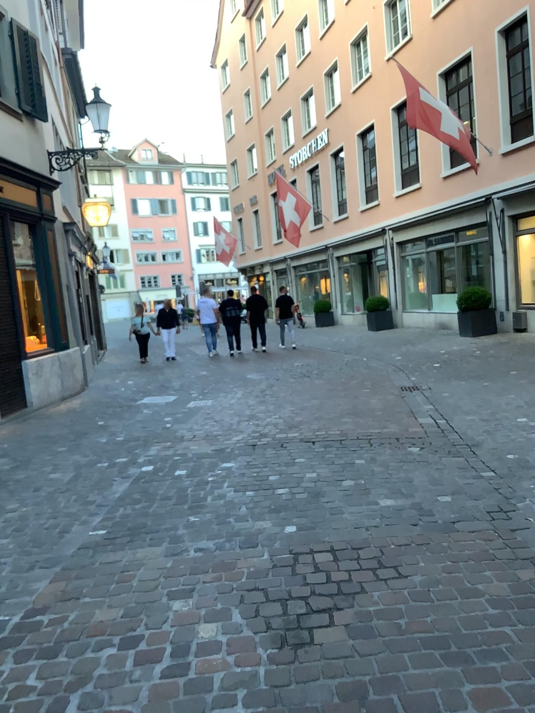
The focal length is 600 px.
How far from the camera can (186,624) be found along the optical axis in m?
2.43

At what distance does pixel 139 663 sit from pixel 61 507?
2143 millimetres

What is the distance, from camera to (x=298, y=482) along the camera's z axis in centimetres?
419

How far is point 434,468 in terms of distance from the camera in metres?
4.27

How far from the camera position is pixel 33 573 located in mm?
3107

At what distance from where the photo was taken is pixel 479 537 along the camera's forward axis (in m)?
3.04

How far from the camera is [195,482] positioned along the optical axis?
440 centimetres

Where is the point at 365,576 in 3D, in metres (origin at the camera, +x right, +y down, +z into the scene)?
(0.45, 1.03, 2.70)

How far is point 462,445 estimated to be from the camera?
4742 mm

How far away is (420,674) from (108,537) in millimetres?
2065

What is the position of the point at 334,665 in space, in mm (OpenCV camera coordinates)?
(235, 1096, 2066)

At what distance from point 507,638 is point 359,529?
1.15 meters

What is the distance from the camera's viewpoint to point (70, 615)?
8.59 feet

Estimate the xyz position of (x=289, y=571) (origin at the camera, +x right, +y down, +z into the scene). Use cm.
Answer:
(11, 105, 281)

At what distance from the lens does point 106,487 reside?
4.47 m
